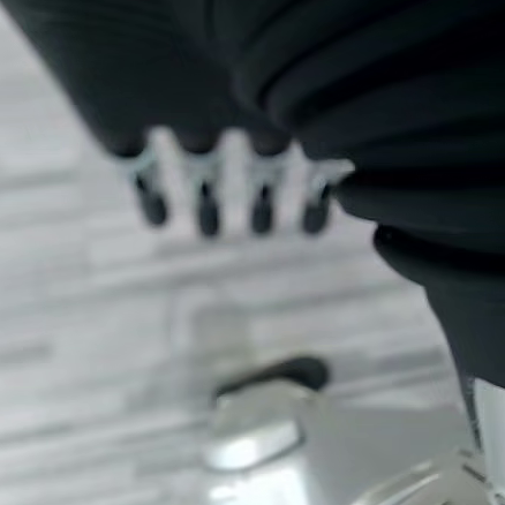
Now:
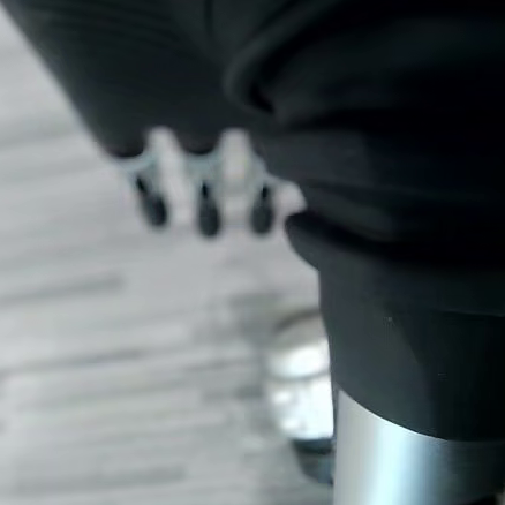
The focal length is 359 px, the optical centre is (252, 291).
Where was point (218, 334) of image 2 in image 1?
[154, 405]
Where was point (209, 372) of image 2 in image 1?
[143, 448]
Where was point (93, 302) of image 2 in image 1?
[17, 371]
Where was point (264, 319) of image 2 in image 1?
[204, 388]
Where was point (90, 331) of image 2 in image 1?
[11, 403]
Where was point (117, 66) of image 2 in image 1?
on the gripper
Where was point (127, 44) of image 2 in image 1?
on the gripper
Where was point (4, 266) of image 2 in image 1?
out of view
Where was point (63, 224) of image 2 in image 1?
out of view
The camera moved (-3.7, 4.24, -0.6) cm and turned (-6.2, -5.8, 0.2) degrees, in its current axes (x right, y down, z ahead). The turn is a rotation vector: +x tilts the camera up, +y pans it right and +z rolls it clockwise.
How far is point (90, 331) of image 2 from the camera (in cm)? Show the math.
Match in image 1: (11, 403)
Lens distortion: small
With the camera's turn undone = (11, 403) rotated by (6.2, 5.8, -0.2) degrees = (66, 357)
Disparity in y = 357 − 331 = 26 px
Pixels from centre = 357 − 291 = 66 px
Depth = (focal length × move down − pixels from centre × move ahead) / disparity = (359 × 4.24 − 66 × (-0.6)) / 26 = (1522.16 − (-39.6)) / 26 = 1561.76 / 26 = 60.1 cm
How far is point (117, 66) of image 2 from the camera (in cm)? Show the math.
Match in image 1: it moves with the camera, so can't triangulate
Depth by eye ≈ 8.6 cm
